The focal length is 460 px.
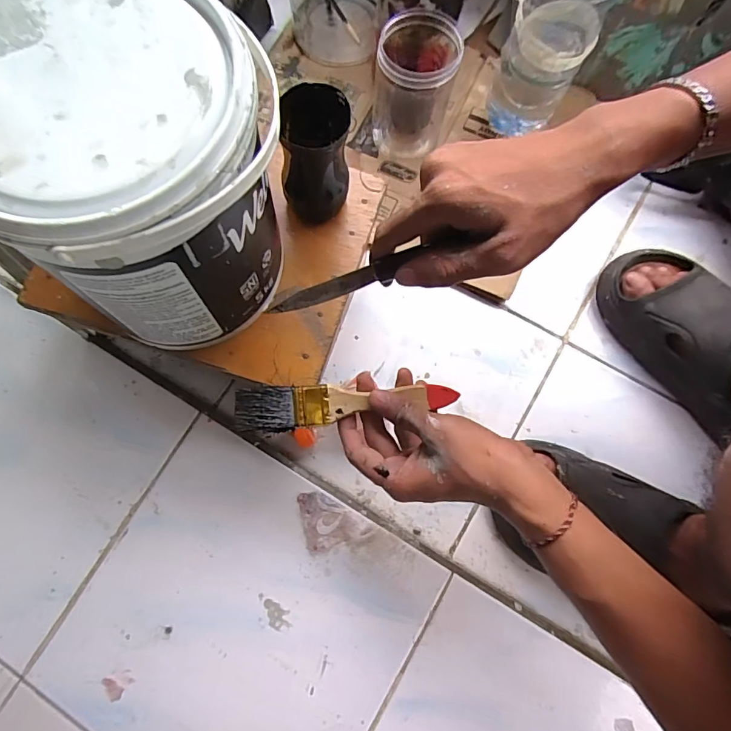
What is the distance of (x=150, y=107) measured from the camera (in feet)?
0.729

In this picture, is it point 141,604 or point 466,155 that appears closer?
point 466,155

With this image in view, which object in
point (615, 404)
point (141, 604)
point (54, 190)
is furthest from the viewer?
point (615, 404)

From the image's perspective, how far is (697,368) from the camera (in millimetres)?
498

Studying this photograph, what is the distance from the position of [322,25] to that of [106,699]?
0.832 meters

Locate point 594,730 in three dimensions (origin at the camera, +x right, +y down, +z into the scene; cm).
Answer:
(20.3, 32.8, 42.5)

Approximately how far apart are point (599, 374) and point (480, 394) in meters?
0.138

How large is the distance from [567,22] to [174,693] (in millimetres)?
810

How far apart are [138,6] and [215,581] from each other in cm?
44.9

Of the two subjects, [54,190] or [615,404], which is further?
[615,404]

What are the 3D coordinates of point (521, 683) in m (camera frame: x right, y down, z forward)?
(0.141, 0.294, 0.431)

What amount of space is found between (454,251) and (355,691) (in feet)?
1.327

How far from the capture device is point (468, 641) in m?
0.437

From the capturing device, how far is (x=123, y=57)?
0.757ft

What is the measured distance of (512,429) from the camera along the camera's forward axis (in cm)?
52.6

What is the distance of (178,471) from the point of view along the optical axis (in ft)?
1.491

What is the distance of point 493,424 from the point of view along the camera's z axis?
52.6 cm

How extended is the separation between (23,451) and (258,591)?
0.287 metres

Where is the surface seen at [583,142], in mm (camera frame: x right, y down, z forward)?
(113, -118, 255)

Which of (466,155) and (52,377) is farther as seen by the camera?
(52,377)

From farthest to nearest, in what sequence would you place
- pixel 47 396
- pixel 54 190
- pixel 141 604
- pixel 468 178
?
pixel 47 396
pixel 141 604
pixel 468 178
pixel 54 190

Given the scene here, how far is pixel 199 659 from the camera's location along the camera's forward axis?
1.355 ft

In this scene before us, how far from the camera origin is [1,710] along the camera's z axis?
0.385 meters
